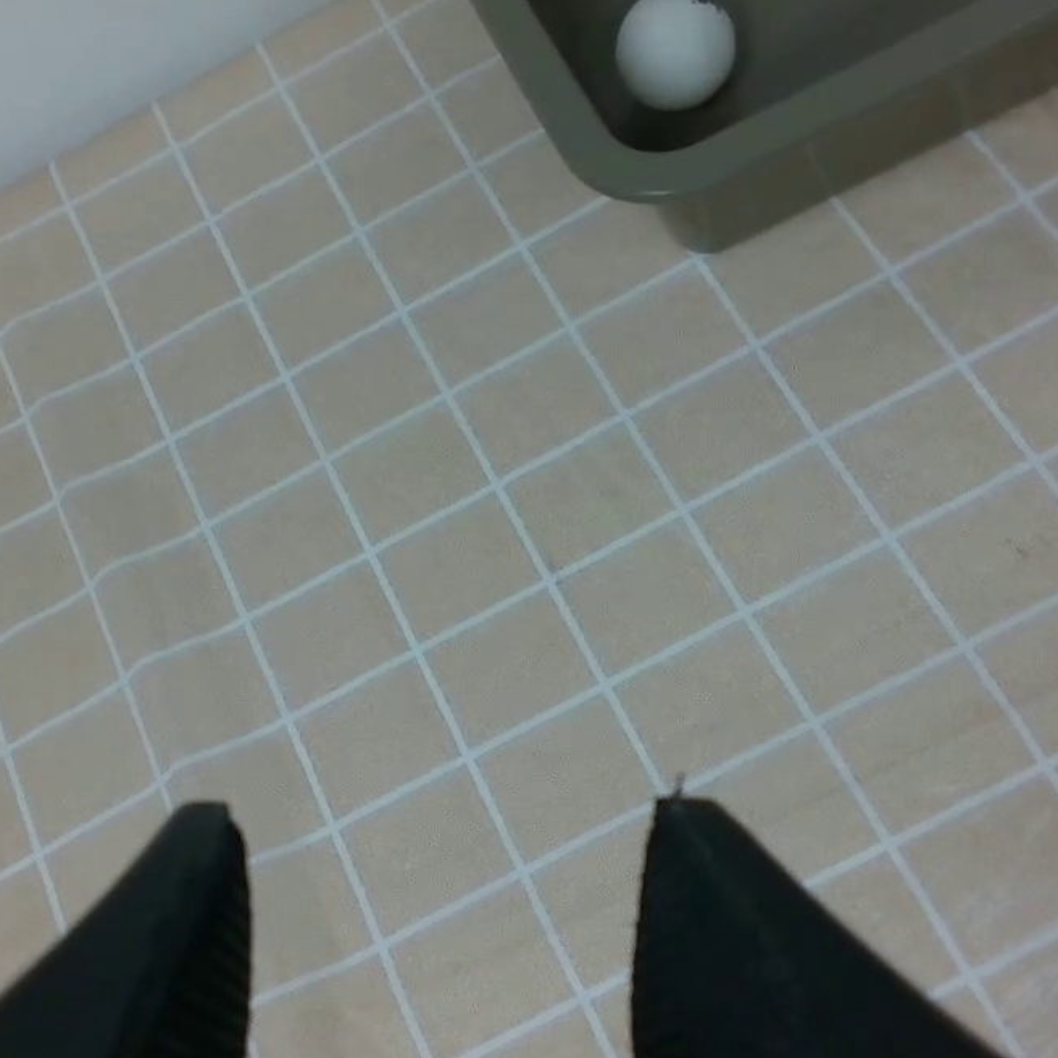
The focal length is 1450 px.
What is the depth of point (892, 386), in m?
0.458
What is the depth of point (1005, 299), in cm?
45.8
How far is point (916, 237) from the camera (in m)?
0.474
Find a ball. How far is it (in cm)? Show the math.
Pixel: (671, 34)
Endpoints: (626, 18), (723, 82)
Span in pixels = sqrt((723 - 626)^2 + (82 - 18)^2) = 116 px
True span: about 3.9 cm
Distance = focal length * true span / span in pixels = 1450 * 3.9 / 116 = 48.8 cm
